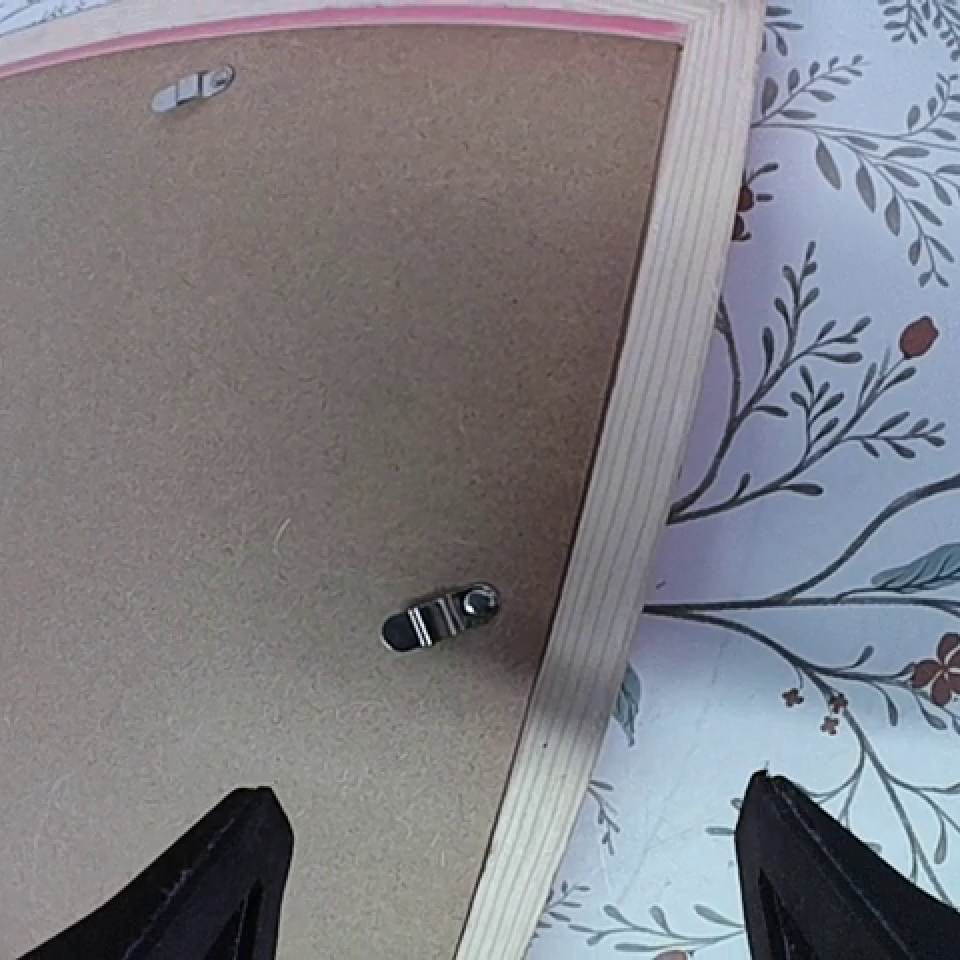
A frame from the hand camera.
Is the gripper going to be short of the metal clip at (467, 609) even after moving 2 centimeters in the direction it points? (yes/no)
Yes.
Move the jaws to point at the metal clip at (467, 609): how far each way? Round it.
Shift it 1 centimeter to the left and 1 centimeter up.
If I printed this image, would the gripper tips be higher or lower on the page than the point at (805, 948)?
In the image, the gripper tips appear higher than the point at (805, 948).
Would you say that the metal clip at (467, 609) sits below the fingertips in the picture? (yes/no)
No.
